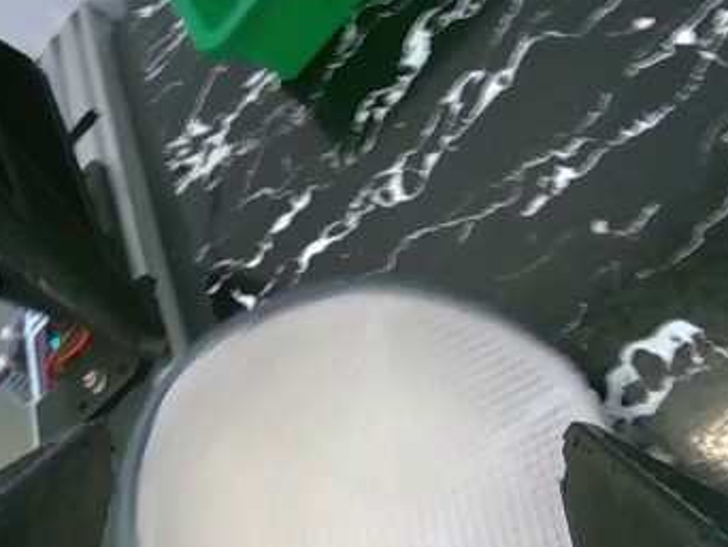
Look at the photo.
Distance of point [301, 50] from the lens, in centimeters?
47.8
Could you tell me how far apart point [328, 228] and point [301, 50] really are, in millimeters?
115
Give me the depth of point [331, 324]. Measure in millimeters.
267
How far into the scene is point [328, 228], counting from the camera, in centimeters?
42.9
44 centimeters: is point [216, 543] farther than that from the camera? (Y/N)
N
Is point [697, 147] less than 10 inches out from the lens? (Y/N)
N
